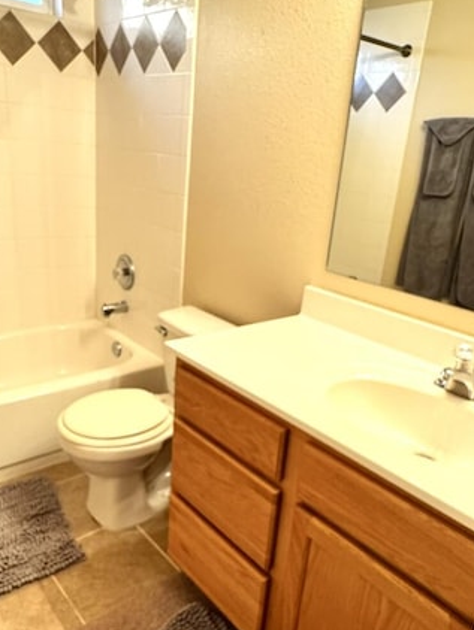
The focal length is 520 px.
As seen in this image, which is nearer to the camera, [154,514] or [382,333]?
[382,333]

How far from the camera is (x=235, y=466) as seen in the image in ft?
4.05

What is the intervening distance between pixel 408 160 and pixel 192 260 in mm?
939

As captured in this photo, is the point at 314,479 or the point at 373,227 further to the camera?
the point at 373,227

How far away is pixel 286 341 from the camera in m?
1.43

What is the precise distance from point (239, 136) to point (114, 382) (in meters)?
1.11

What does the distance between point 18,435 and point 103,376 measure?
15.8 inches

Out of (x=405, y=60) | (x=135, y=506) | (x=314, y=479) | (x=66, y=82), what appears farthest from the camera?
(x=66, y=82)

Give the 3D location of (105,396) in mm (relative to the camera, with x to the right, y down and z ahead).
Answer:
(-479, 301, 1860)

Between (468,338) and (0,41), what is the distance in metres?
2.16

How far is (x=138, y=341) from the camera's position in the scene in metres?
2.41

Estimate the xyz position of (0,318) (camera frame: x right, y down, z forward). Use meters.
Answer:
(-1.15, 0.03, 2.49)

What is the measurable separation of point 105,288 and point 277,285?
124 centimetres

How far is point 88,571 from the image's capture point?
1650mm

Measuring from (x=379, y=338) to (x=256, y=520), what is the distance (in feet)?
1.92

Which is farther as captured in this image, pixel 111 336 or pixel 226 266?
pixel 111 336

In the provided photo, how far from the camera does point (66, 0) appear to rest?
2297 mm

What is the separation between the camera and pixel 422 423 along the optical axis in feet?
3.98

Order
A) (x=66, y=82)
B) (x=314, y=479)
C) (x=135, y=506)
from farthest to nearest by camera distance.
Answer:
(x=66, y=82) → (x=135, y=506) → (x=314, y=479)

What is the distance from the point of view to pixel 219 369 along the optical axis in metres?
1.21

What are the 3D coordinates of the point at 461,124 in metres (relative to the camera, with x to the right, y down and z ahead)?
(0.52, -0.44, 1.25)

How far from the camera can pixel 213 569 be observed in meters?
1.37

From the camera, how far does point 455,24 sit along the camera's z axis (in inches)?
49.0
